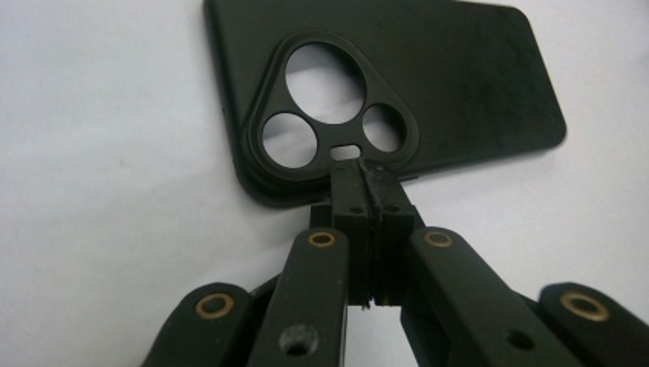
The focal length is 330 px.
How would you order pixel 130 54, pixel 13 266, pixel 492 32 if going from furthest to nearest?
1. pixel 492 32
2. pixel 130 54
3. pixel 13 266

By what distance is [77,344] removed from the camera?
80mm

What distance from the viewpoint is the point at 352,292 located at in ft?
0.26

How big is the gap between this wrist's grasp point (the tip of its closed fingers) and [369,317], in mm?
43

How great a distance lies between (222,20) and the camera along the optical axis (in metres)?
0.11

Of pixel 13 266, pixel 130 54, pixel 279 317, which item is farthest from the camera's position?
pixel 130 54

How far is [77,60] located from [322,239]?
8.7 centimetres

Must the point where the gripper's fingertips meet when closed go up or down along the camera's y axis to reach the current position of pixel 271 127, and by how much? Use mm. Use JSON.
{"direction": "up", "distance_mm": 21}

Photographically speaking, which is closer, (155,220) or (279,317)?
(279,317)

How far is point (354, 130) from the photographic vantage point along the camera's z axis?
0.346 ft

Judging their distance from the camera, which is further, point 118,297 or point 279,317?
point 118,297

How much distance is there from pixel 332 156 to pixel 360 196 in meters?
0.03

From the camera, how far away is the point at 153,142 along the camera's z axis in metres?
0.10

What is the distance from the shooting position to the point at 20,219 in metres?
0.08

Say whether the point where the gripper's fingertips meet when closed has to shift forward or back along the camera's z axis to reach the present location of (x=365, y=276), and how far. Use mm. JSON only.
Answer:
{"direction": "back", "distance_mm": 33}

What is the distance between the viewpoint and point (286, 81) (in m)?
0.12

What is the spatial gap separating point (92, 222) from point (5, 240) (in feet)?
0.06

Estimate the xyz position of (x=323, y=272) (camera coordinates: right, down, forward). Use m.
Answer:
(0.000, 0.017, 0.062)

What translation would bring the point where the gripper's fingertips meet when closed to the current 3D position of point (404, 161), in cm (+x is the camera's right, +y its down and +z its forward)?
(1.7, -1.0, 0.1)

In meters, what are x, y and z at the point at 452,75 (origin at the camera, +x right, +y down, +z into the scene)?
(0.056, -0.048, 0.146)

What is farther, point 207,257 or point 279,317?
point 207,257

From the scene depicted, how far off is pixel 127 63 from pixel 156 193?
4.1 cm

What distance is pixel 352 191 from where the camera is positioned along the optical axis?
3.36 inches

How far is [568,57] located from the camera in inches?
7.93

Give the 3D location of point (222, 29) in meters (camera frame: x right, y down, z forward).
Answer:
(-0.034, -0.052, 0.112)

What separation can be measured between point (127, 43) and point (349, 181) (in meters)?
0.08

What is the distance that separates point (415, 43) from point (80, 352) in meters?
0.15
